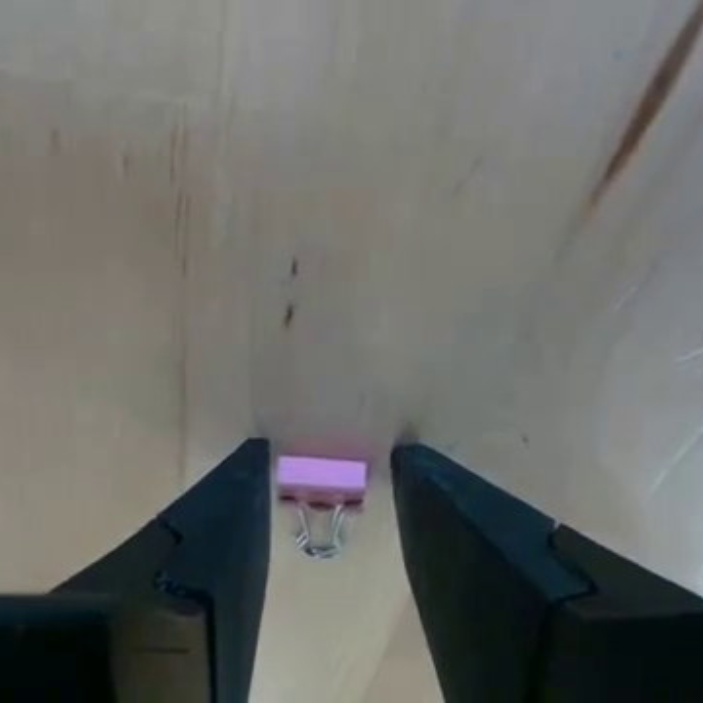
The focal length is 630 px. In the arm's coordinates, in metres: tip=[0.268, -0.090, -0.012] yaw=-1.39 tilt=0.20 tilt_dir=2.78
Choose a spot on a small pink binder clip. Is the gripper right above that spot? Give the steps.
Small pink binder clip: pixel (323, 475)
Spot straight below the gripper: (327, 468)
Error right in the image ≈ -0.001 m
Error up in the image ≈ 0.000 m
Image right, in the arm's axes = (cos(yaw), sin(yaw)) = (cos(-1.39), sin(-1.39)) = (0.180, -0.984)
Image up, in the arm's axes = (-sin(yaw), cos(yaw)) = (0.984, 0.180)
Move = error right · image right + error up · image up = -0.001 · (0.180, -0.984) + 0.000 · (0.984, 0.180) = (0.000, 0.001) m
New position = tip + move = (0.268, -0.090) + (0.000, 0.001) = (0.268, -0.089) m
Length of the move = √(0.000² + 0.001²) = 0.001 m
Lined up (within 0.02 m)? 0.001 < 0.02, so yes
